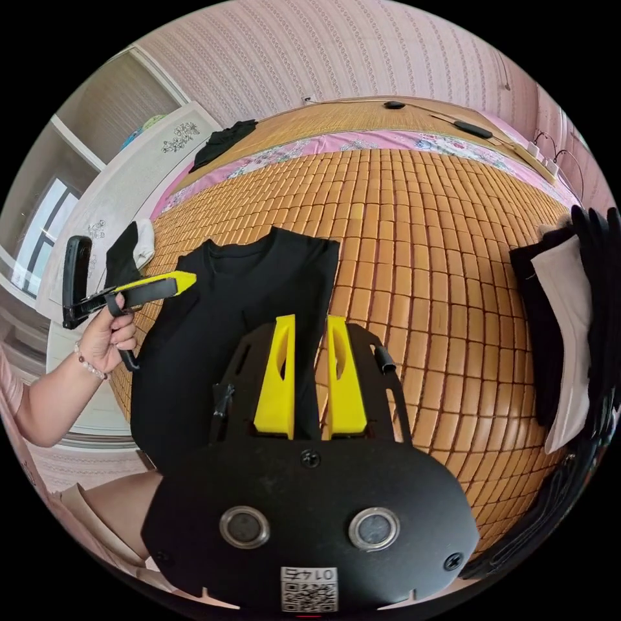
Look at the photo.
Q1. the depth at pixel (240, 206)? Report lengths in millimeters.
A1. 309

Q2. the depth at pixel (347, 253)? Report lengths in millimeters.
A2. 195

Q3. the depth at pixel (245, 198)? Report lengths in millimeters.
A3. 317

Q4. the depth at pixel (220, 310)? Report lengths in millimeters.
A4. 229

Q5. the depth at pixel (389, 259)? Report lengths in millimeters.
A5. 177

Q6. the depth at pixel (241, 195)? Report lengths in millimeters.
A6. 334

